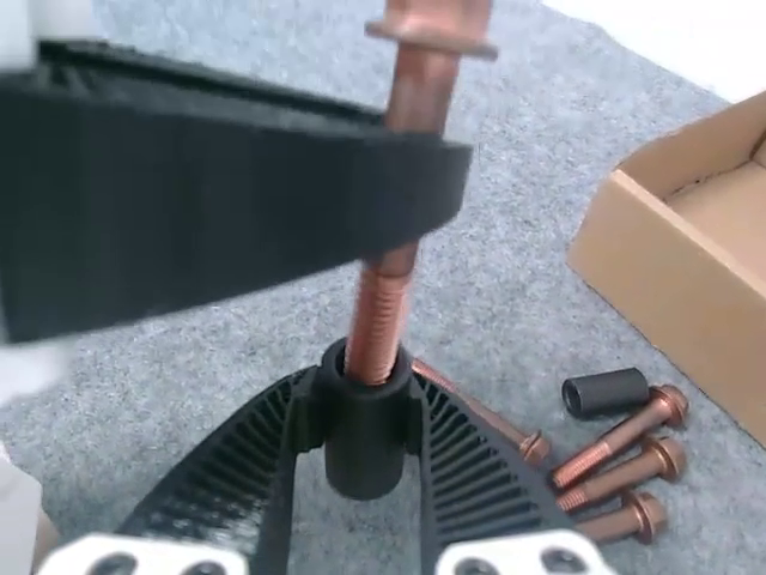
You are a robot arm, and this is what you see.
### Planning a pinch grasp on the spare sleeve located at (605, 393): how wide is it in meters? A rough figure will do.
~0.02 m

### Which is the far one, the black sleeve located at (363, 436) or the spare sleeve located at (605, 393)?
the spare sleeve

### How long is the spare sleeve located at (605, 393) from one end to the other in meters? A rough figure will do.
~0.04 m

### The spare sleeve located at (605, 393) to the black sleeve located at (363, 436), how far in meters? A rough figure will do.
~0.16 m

